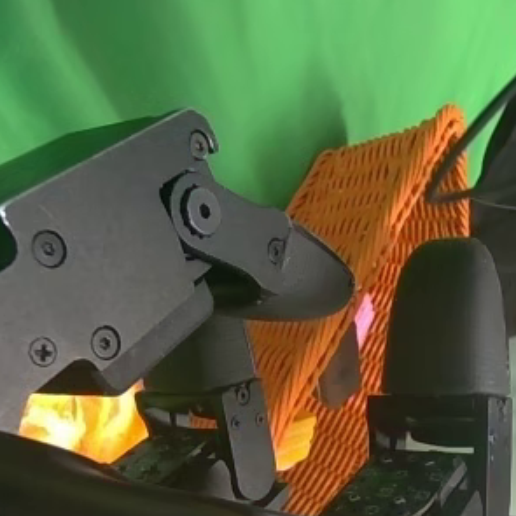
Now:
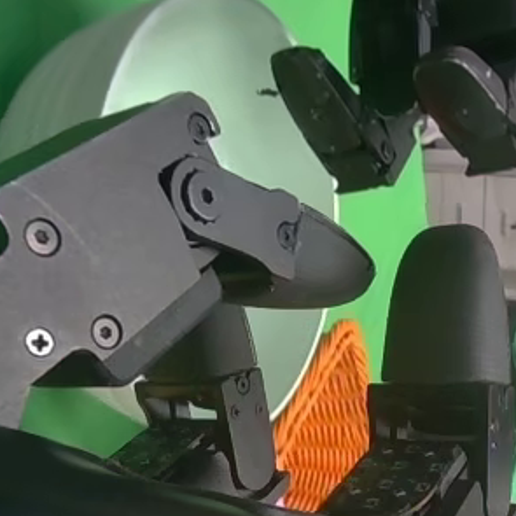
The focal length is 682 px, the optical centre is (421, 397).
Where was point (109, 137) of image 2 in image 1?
on the gripper
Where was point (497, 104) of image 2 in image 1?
out of view
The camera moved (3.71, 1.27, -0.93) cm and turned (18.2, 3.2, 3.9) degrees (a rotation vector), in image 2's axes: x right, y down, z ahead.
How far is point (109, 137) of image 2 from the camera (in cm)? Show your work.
In image 1: it moves with the camera, so can't triangulate
Depth by eye ≈ 9.7 cm
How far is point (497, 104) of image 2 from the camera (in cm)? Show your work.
In image 1: out of view, so can't triangulate
Depth by eye ≈ 27.5 cm
